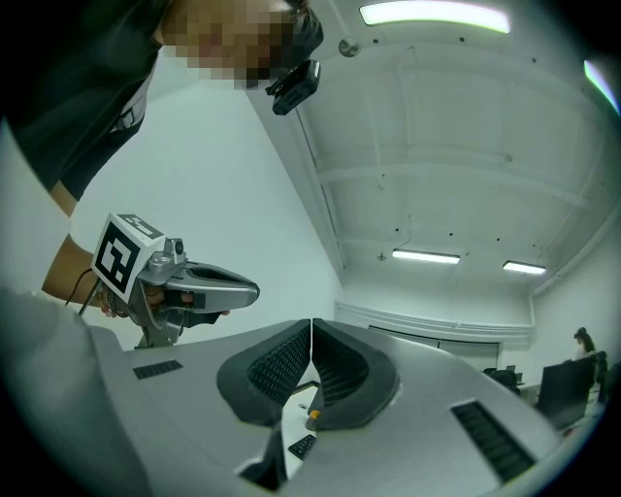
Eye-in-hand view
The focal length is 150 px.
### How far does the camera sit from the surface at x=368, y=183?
It's roughly 225 cm from the lens.

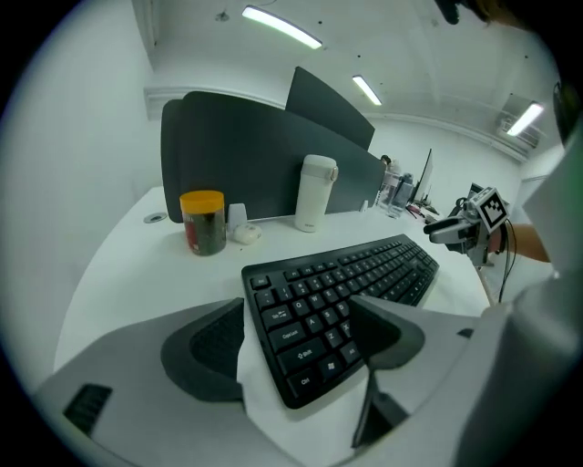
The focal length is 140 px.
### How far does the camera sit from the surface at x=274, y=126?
It's roughly 22 cm from the lens.

